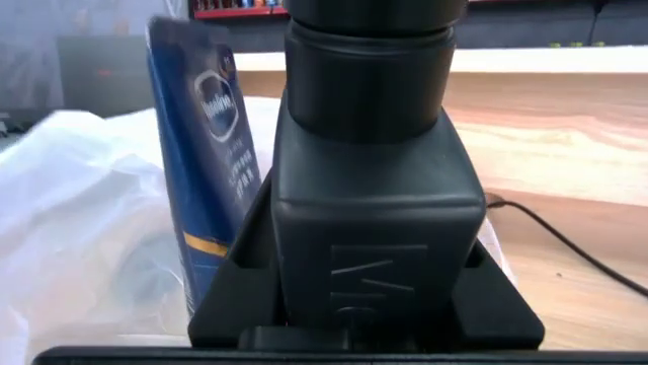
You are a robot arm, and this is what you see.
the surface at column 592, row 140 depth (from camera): 389 millimetres
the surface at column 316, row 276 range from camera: 63 millimetres
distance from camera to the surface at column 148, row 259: 252 millimetres
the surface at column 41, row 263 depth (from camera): 191 millimetres
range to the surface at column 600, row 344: 224 millimetres
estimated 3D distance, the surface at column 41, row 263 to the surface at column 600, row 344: 361 millimetres
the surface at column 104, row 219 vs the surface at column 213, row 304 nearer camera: the surface at column 213, row 304
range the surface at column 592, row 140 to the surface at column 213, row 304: 475 millimetres
